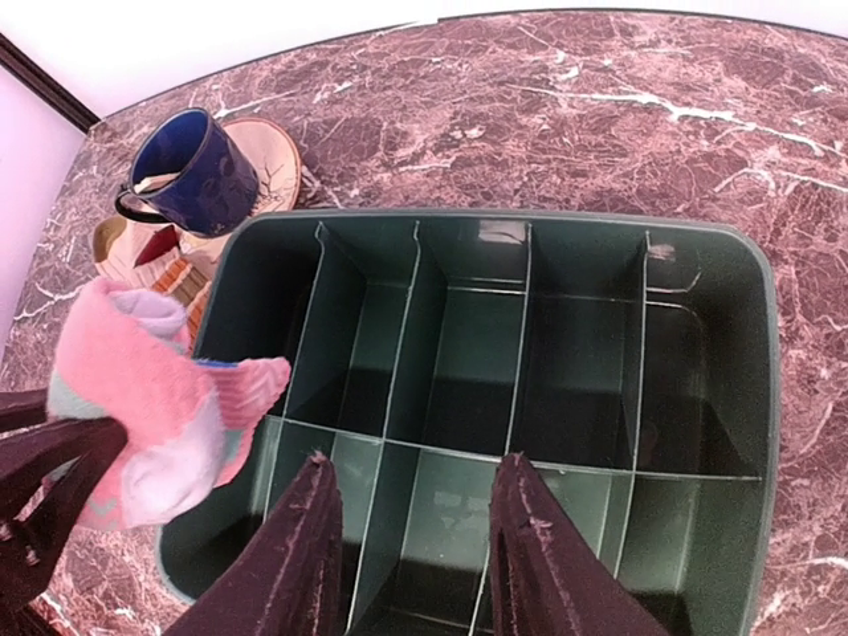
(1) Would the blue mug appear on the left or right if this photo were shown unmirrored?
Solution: Left.
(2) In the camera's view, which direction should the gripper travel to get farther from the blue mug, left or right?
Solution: Right.
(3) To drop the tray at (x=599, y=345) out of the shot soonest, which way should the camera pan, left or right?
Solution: Left.
